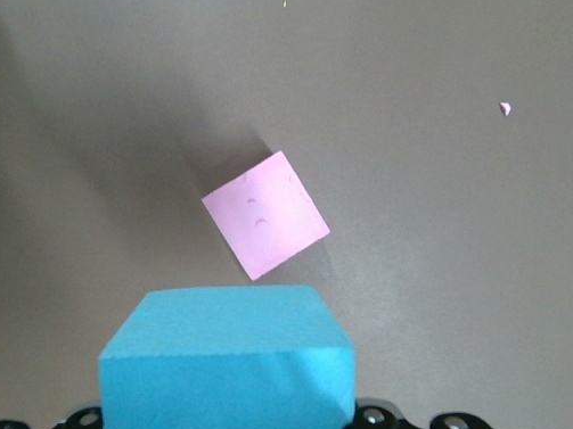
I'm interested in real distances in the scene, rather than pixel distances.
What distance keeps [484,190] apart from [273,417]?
0.301 m

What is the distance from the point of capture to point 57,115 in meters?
0.318

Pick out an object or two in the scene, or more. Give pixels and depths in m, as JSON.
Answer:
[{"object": "pink block", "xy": [265, 214], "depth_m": 0.280}, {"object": "cyan block", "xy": [229, 384], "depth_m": 0.097}]

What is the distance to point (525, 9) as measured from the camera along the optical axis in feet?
1.118

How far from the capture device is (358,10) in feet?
1.086

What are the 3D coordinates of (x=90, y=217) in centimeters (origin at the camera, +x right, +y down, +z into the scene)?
(-14.8, 0.3, 32.5)

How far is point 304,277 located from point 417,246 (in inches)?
3.57

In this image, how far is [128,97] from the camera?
0.322m

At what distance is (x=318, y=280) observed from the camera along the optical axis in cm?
34.3

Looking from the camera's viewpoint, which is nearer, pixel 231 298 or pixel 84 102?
pixel 231 298

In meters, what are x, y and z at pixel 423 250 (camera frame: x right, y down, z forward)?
(0.106, 0.028, 0.347)

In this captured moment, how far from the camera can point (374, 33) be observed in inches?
13.11

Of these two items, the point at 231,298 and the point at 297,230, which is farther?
the point at 297,230

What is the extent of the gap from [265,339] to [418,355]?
28.2cm

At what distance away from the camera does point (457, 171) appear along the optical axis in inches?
13.59

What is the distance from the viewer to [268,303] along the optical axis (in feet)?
0.451

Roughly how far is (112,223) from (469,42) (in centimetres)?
30.5

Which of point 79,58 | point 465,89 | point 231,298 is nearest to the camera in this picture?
point 231,298
